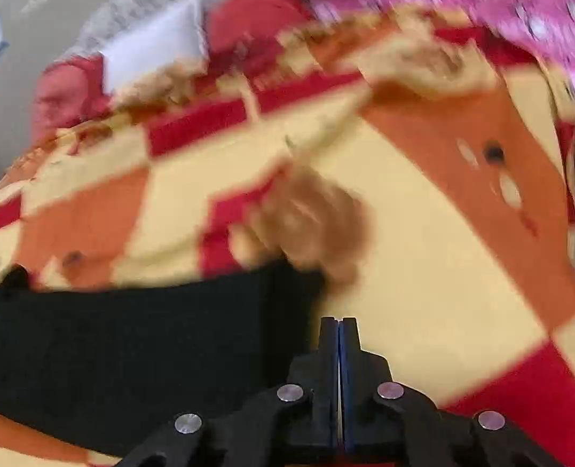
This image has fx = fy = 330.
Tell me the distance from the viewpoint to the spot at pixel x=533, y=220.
26.4 centimetres.

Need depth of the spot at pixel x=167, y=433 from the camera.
6.3 centimetres.

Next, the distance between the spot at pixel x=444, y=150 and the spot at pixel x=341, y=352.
21.2 centimetres.

